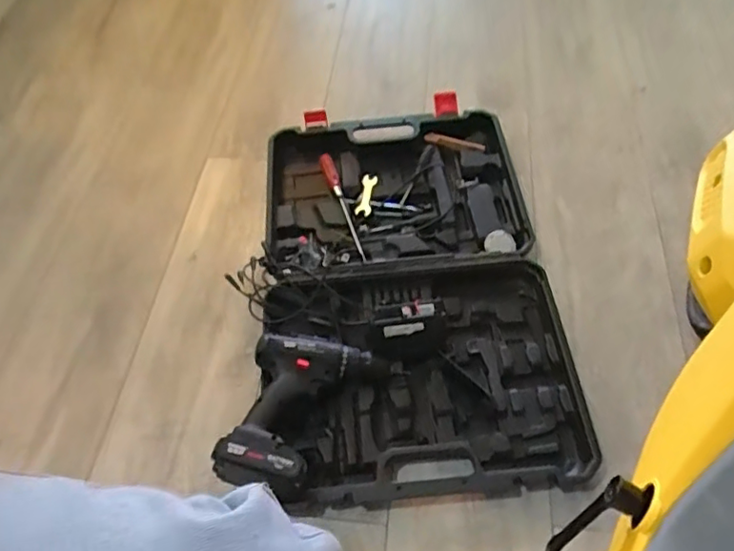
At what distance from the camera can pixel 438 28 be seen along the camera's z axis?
1.142m

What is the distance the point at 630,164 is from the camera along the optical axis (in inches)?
39.81

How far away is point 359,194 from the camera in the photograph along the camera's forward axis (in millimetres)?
986

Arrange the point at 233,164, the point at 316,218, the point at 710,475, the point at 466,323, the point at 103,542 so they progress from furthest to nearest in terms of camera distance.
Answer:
the point at 233,164, the point at 316,218, the point at 466,323, the point at 710,475, the point at 103,542

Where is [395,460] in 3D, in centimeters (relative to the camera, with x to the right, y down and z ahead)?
(3.5, 23.4, 73.9)

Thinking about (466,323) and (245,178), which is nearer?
(466,323)

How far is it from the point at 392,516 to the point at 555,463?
0.213 meters

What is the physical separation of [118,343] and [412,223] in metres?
0.493

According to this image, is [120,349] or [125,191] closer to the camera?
[120,349]

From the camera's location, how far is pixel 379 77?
1.285 meters

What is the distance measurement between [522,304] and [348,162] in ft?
1.286

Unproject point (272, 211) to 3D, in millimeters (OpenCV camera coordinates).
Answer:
(-163, -110, 1004)

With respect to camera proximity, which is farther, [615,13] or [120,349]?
[615,13]

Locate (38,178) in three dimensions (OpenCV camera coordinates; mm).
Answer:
(-613, -181, 1093)

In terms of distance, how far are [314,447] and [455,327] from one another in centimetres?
25.7

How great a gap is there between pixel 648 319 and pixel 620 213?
200mm

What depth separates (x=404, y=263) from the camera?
34.79 inches

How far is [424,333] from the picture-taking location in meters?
0.808

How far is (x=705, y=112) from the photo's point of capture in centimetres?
104.7

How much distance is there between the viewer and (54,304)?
0.942m

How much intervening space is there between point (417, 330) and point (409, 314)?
0.028m

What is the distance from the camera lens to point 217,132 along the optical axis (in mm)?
1199

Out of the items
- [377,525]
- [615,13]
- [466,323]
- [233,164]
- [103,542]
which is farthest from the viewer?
[615,13]
